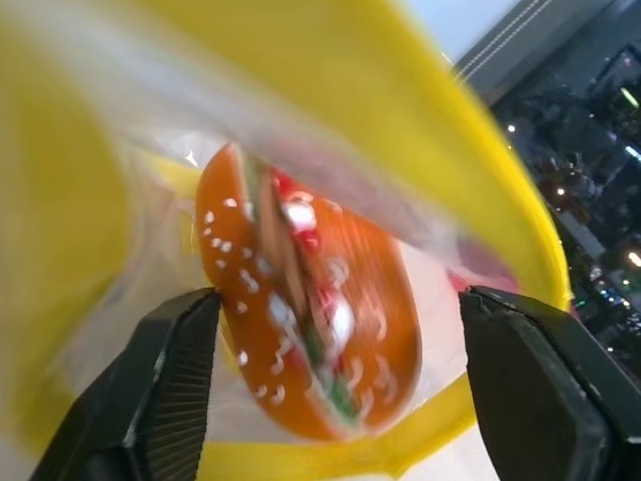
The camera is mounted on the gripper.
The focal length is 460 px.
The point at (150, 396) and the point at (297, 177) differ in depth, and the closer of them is the point at (150, 396).
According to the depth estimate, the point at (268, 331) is 10 centimeters from the camera.
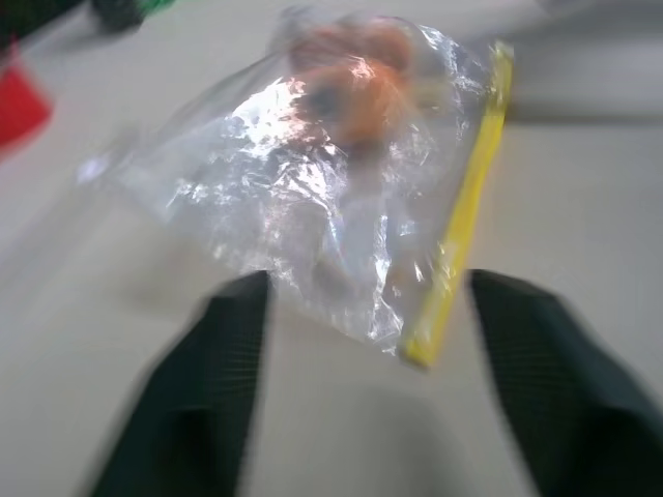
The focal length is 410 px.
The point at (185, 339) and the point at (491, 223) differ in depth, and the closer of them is the point at (185, 339).
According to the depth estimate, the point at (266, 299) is 10 centimeters from the camera.
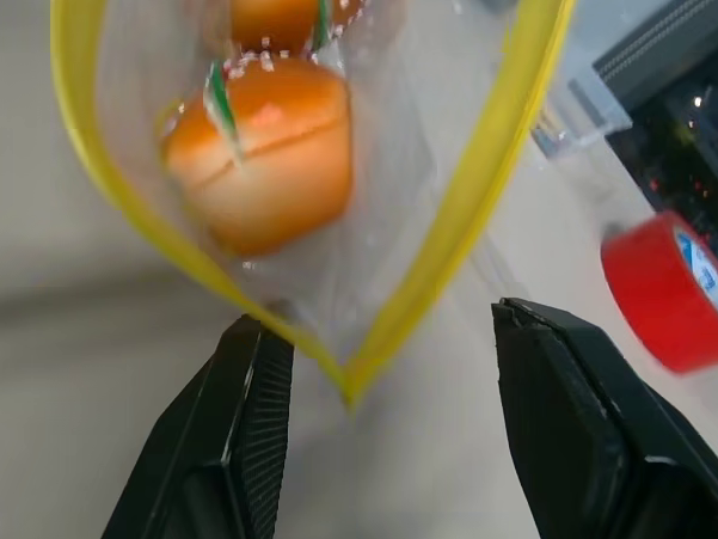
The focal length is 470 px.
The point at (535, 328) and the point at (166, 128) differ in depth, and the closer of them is the point at (535, 328).
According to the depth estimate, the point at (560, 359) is 7 centimeters from the camera.
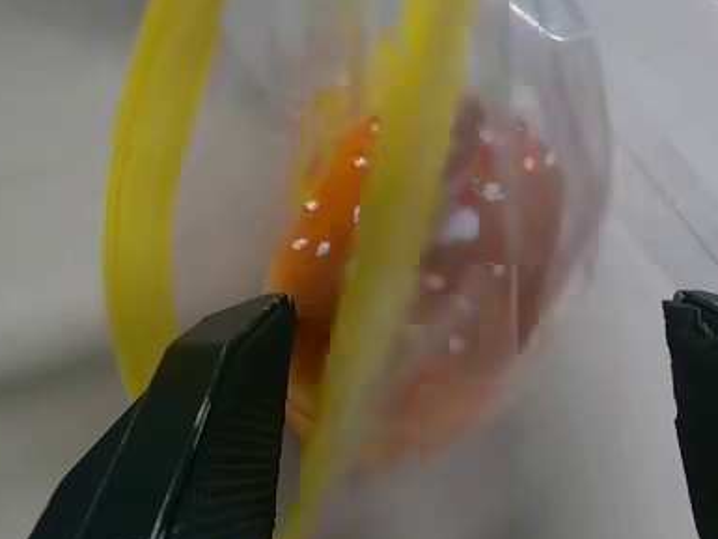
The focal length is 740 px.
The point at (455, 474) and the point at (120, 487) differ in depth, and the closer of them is the point at (120, 487).
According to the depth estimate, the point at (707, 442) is 8 centimeters from the camera.
